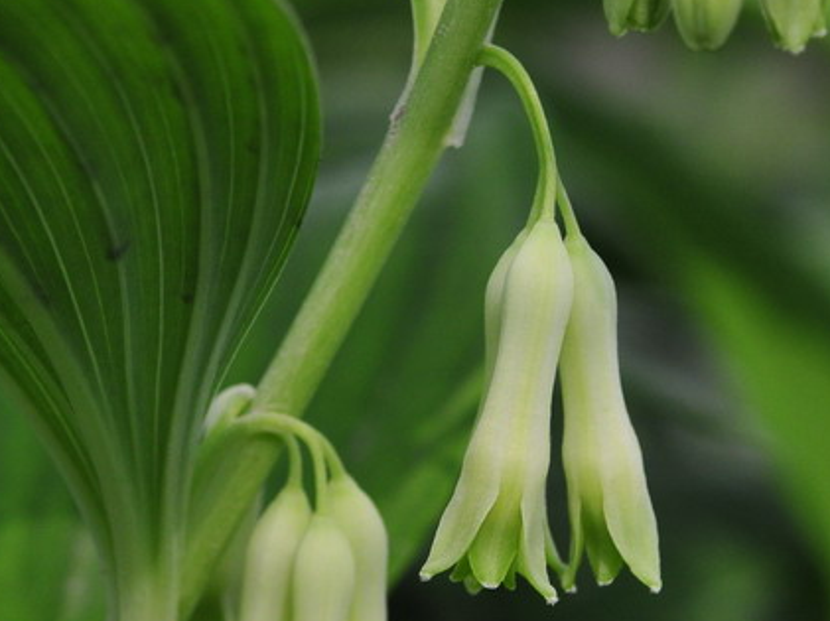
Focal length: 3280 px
Relative to the camera, the drooping flower bunch located at (519, 411) sits at a depth of 0.183 m.
Tip to tip, the drooping flower bunch located at (519, 411) measures about 0.031 m.
